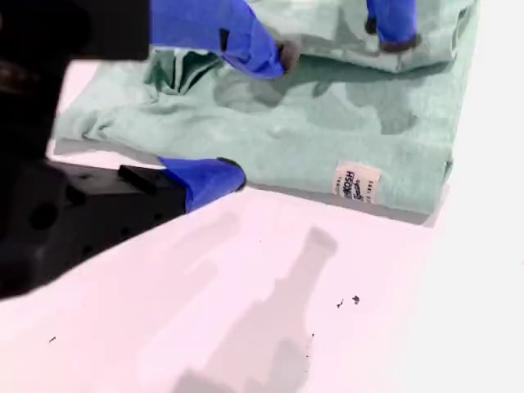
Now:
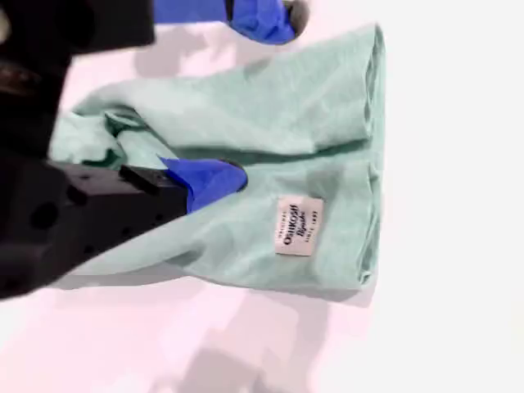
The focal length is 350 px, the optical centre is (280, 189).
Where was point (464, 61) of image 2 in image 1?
out of view
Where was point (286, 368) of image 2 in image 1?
[390, 222]
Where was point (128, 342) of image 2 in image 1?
[224, 224]
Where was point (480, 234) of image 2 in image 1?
out of view
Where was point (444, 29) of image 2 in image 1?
out of view
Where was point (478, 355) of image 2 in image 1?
out of view
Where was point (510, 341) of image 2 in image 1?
out of view
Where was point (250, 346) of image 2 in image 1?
[353, 211]
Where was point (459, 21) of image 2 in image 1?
out of view
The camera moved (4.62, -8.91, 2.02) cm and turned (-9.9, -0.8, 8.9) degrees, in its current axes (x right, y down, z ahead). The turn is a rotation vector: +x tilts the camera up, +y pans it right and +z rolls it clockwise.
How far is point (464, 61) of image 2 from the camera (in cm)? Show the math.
Same point in image 1: out of view, so can't triangulate
Depth ≈ 11.8 cm
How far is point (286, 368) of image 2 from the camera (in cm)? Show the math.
Same point in image 1: (390, 222)
Lens distortion: too large to triangulate
Depth ≈ 12.9 cm
